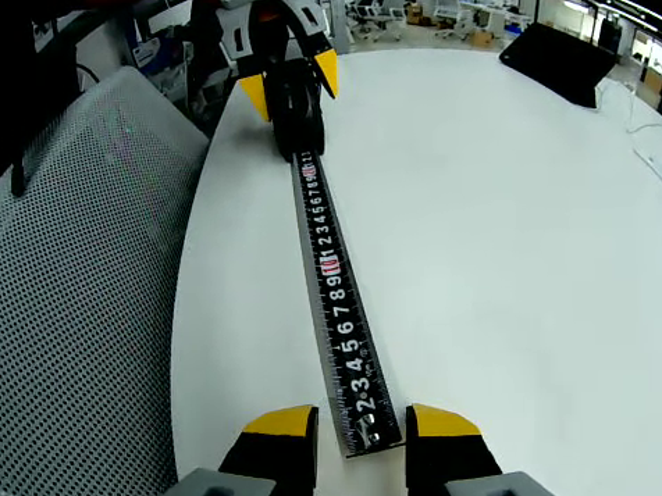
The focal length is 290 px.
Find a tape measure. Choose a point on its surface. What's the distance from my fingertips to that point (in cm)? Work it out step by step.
Where the fingertips would meet: pixel (370, 394), depth ≈ 12.5 cm
Tape measure: pixel (363, 411), depth ≈ 12.2 cm
Ahead = object depth − fingertip depth = 12.2 − 12.5 = -0.3 cm
Right of the fingertips ≈ -0.3 cm
Down from the fingertips ≈ 0.8 cm
Distance = √(ahead² + right² + down²) = √((-0.3)² + (-0.3)² + 0.8²) = 0.9 cm
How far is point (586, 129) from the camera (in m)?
0.277
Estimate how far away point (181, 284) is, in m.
0.178
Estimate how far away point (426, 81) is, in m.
0.347
